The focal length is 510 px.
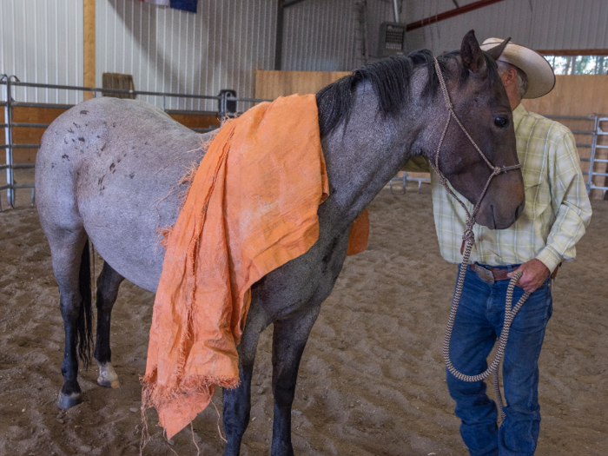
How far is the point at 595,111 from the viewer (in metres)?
9.55

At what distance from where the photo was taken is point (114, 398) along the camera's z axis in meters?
2.56

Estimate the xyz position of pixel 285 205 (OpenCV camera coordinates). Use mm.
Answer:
(-55, -66, 1494)

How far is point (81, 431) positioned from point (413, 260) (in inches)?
140

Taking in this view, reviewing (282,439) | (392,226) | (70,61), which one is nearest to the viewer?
(282,439)

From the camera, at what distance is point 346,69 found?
1560 centimetres

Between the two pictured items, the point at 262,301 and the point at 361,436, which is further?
the point at 361,436

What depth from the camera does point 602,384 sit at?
2873 mm

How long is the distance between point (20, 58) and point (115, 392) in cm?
738

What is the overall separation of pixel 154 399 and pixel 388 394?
4.62ft

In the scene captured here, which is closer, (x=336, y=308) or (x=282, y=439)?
(x=282, y=439)

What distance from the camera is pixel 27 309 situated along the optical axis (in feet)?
11.2

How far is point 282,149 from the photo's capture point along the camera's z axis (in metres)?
1.52

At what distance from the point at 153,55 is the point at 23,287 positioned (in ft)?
25.2

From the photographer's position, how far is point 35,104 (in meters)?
5.88

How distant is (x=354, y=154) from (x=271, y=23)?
40.1 feet

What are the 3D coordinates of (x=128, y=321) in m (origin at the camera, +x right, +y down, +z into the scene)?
(-1.18, 0.63, 3.43)

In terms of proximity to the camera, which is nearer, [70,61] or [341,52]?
[70,61]

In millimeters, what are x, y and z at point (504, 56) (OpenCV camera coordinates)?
(696, -598, 1770)

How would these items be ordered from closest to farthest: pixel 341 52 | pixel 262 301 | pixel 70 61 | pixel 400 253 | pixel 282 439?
pixel 262 301, pixel 282 439, pixel 400 253, pixel 70 61, pixel 341 52

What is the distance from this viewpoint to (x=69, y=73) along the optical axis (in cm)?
877

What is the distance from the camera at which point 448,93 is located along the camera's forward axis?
150 centimetres

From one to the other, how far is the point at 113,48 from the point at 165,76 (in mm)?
1280
